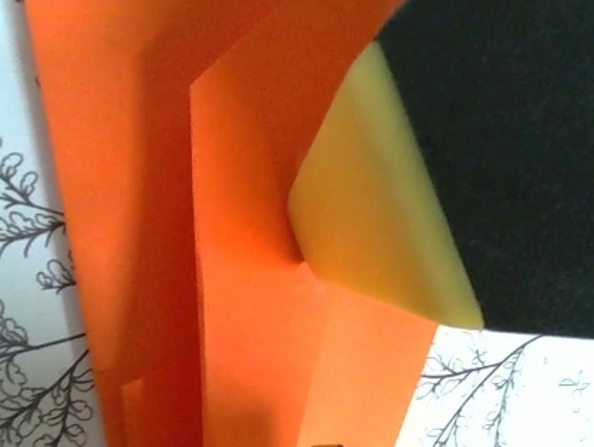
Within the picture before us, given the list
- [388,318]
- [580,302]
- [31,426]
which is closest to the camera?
[580,302]

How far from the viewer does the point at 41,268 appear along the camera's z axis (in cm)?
8.6

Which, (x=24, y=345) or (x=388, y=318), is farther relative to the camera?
(x=388, y=318)

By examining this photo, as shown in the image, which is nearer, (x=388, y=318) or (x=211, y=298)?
(x=211, y=298)

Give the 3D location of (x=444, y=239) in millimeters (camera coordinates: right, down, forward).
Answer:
(17, 2, 63)

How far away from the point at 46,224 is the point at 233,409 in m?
0.041

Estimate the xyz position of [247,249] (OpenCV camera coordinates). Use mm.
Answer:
(-8, 4, 93)

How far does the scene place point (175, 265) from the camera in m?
0.097

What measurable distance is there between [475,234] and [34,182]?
66 millimetres

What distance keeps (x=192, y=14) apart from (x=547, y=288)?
7.8 cm

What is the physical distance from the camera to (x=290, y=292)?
0.309 ft

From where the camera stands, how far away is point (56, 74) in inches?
3.55

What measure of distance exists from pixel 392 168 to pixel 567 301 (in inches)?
0.96

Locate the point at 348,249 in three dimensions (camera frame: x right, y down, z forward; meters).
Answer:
(0.008, 0.004, 0.081)

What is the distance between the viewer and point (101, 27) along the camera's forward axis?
0.309ft

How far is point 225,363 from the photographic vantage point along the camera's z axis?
3.43 inches

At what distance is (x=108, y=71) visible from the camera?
0.094m

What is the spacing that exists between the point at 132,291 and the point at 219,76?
0.124 feet

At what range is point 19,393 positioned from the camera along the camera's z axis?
0.267 feet

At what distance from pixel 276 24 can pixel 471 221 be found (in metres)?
0.056

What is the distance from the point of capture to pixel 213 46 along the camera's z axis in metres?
0.105

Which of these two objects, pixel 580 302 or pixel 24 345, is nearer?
pixel 580 302

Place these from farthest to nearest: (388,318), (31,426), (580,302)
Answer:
(388,318)
(31,426)
(580,302)
